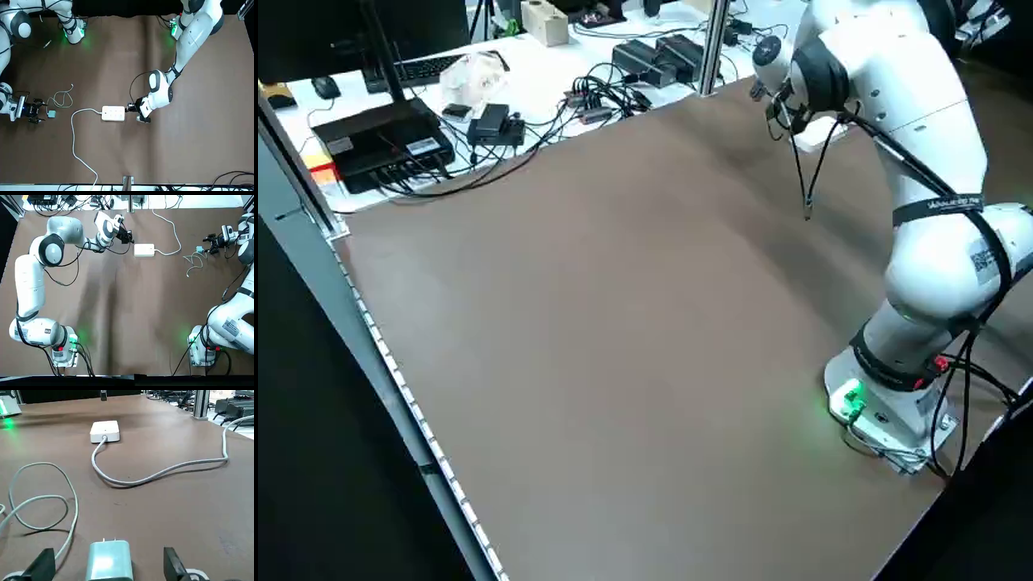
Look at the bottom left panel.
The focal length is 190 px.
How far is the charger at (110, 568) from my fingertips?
About 2.3 cm straight-line.
